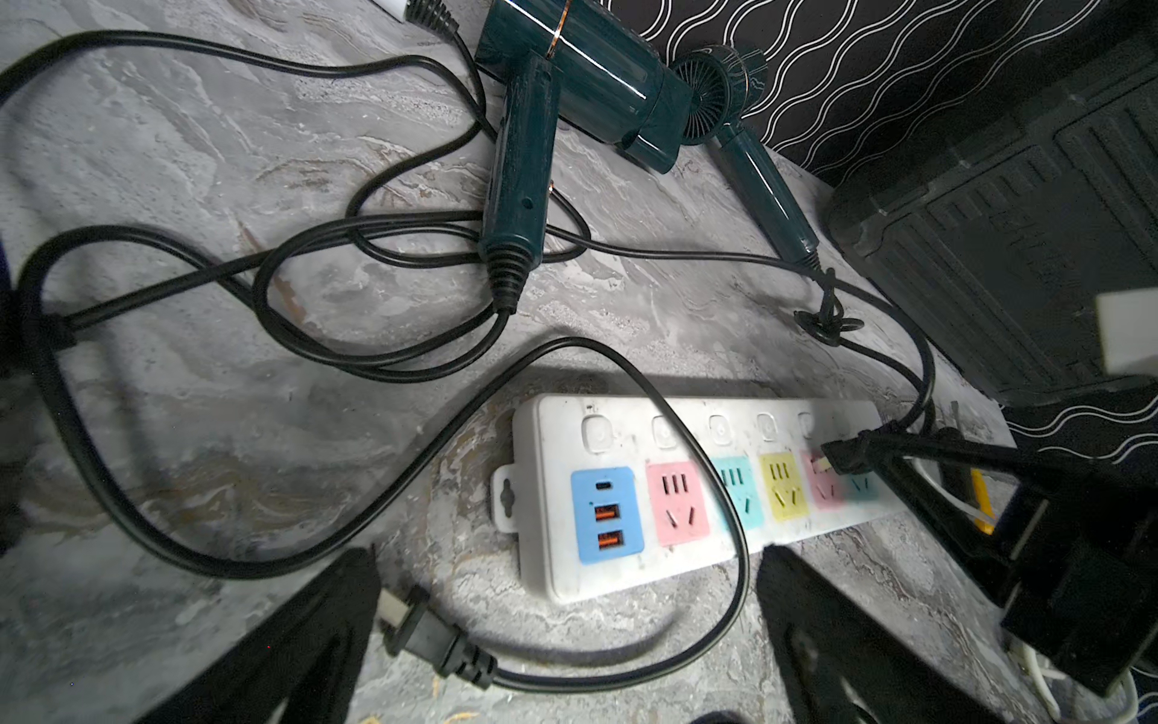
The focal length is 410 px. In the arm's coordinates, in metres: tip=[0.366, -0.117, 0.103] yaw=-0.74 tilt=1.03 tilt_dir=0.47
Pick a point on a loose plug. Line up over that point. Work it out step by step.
Loose plug: pixel (426, 631)
Going straight down, the gripper lands at: (458, 567)
Error right in the image ≈ -0.016 m
Error up in the image ≈ -0.017 m
Image right, in the arm's axes = (cos(yaw), sin(yaw)) = (cos(-0.74), sin(-0.74)) = (0.738, -0.674)
Image up, in the arm's axes = (-sin(yaw), cos(yaw)) = (0.674, 0.738)
Move = error right × image right + error up × image up = -0.016 × (0.738, -0.674) + (-0.017) × (0.674, 0.738) = (-0.023, -0.002) m
Target = tip + move = (0.366, -0.117) + (-0.023, -0.002) = (0.343, -0.119) m
Distance to move = √((-0.023)² + (-0.002)²) = 0.023 m
Lined up to begin with (within 0.02 m)? 0.023 ≥ 0.02, so no
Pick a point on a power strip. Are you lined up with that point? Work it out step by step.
Power strip: pixel (550, 426)
Going straight down, the gripper lands at: (458, 567)
Error right in the image ≈ 0.025 m
Error up in the image ≈ 0.051 m
Image right, in the arm's axes = (cos(yaw), sin(yaw)) = (cos(-0.74), sin(-0.74)) = (0.738, -0.674)
Image up, in the arm's axes = (-sin(yaw), cos(yaw)) = (0.674, 0.738)
Move = error right × image right + error up × image up = 0.025 × (0.738, -0.674) + 0.051 × (0.674, 0.738) = (0.053, 0.021) m
Target = tip + move = (0.366, -0.117) + (0.053, 0.021) = (0.419, -0.096) m
Distance to move = √(0.053² + 0.021²) = 0.057 m
Lined up (within 0.02 m)? 0.057 ≥ 0.02, so no
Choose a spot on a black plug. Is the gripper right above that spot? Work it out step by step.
Black plug: pixel (839, 457)
Going straight down, the gripper lands at: (458, 567)
Error right in the image ≈ 0.216 m
Error up in the image ≈ 0.055 m
Image right, in the arm's axes = (cos(yaw), sin(yaw)) = (cos(-0.74), sin(-0.74)) = (0.738, -0.674)
Image up, in the arm's axes = (-sin(yaw), cos(yaw)) = (0.674, 0.738)
Move = error right × image right + error up × image up = 0.216 × (0.738, -0.674) + 0.055 × (0.674, 0.738) = (0.196, -0.105) m
Target = tip + move = (0.366, -0.117) + (0.196, -0.105) = (0.562, -0.222) m
Distance to move = √(0.196² + (-0.105)²) = 0.222 m
Lined up (within 0.02 m)? 0.222 ≥ 0.02, so no
